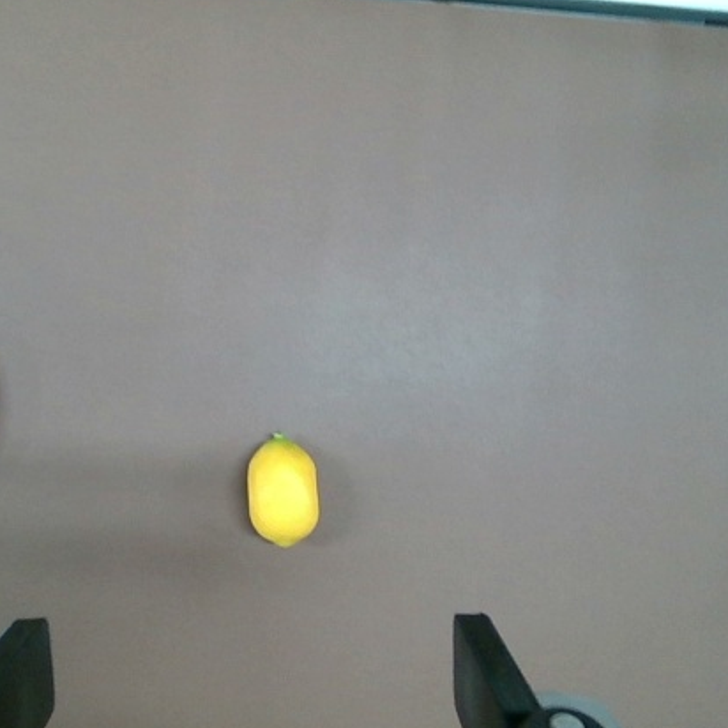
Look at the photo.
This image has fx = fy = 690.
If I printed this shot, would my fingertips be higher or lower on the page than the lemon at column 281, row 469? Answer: lower
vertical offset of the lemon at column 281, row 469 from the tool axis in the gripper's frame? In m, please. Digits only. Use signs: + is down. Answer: 0.059
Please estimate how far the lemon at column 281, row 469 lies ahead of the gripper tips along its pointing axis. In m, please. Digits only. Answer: 0.380
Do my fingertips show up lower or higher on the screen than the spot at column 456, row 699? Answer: higher
